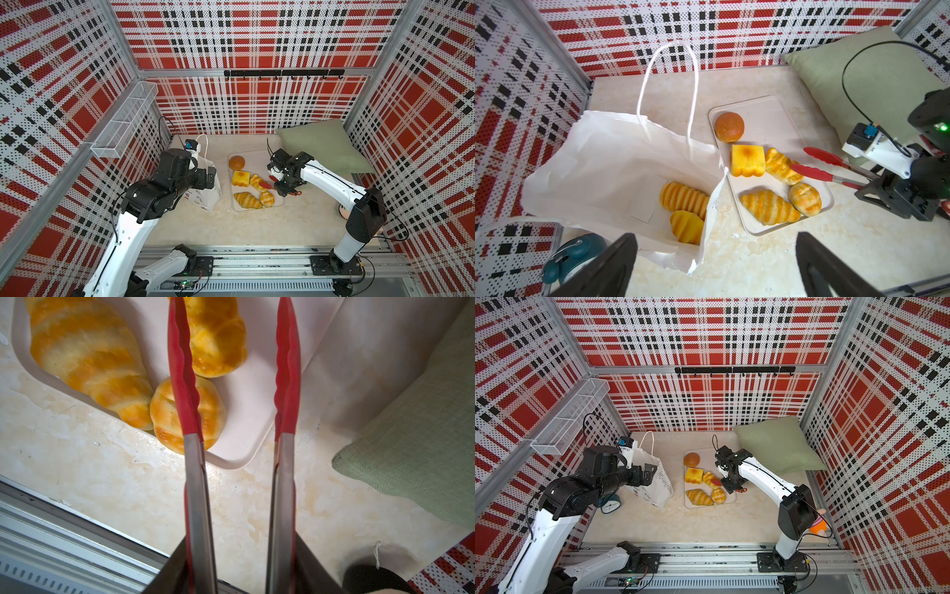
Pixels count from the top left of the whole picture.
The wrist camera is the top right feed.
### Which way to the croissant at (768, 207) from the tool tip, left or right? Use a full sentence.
With respect to the fingers, the croissant at (768, 207) is located on the right.

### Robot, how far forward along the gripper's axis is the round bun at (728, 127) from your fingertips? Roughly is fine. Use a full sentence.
Ignoring sideways offset, the round bun at (728, 127) is ahead of the fingertips along the approach axis by 0.40 m.

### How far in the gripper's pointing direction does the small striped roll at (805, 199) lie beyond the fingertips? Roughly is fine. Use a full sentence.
The approach-axis offset between the TCP and the small striped roll at (805, 199) is 0.25 m.

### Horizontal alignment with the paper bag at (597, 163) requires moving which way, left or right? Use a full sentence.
The lateral correction needed for the paper bag at (597, 163) is to the left.

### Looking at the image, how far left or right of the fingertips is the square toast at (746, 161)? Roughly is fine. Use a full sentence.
In the left-right direction, the square toast at (746, 161) is displaced from the claw by 0.09 m right.

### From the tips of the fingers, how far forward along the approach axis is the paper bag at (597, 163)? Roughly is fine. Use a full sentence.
The along-axis distance from the fingertips to the paper bag at (597, 163) works out to 0.18 m.

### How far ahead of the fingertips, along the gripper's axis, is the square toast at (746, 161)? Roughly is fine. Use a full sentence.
Along the gripper's pointing direction, the square toast at (746, 161) lies ahead of the fingertips by 0.32 m.

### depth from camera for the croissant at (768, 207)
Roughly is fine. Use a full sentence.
In camera coordinates, the croissant at (768, 207) has a depth of 0.40 m.

